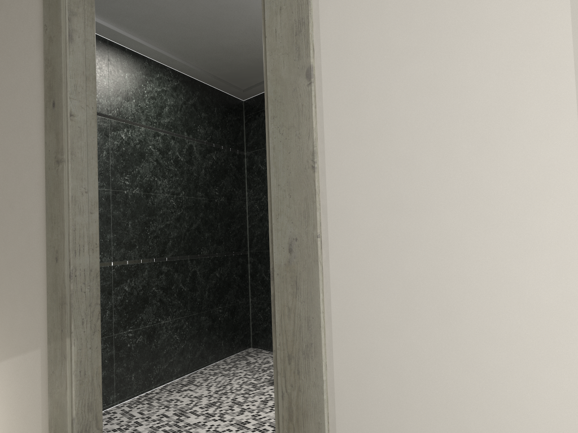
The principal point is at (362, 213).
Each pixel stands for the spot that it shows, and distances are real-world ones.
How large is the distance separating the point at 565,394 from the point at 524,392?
0.35 ft

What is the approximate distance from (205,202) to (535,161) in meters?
4.05

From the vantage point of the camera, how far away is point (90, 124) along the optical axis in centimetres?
232

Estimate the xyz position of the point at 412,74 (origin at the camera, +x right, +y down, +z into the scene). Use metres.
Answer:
(0.15, -0.42, 1.48)

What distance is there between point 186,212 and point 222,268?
776 mm

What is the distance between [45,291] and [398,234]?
70.3 inches

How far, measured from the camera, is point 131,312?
389 centimetres

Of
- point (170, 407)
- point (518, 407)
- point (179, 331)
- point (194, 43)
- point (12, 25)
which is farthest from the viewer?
point (179, 331)

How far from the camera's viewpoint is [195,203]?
472 centimetres

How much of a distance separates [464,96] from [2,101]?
2.37 m

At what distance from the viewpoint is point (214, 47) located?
414cm

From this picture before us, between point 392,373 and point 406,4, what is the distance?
1115 millimetres

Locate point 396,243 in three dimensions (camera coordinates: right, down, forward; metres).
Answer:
(0.10, 0.09, 1.48)

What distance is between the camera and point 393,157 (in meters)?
1.49

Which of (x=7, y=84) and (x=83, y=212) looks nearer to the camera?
(x=83, y=212)

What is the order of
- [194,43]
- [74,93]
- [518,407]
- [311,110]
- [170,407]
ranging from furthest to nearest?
1. [194,43]
2. [170,407]
3. [74,93]
4. [311,110]
5. [518,407]

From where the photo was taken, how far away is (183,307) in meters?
4.48

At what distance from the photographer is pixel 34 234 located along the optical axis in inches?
91.6

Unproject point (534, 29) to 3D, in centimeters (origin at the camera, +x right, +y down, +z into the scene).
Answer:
(48, -51, 138)

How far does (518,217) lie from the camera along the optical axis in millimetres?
1374

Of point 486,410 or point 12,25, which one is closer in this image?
point 486,410

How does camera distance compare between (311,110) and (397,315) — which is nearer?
(397,315)

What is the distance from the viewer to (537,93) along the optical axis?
1.37 metres
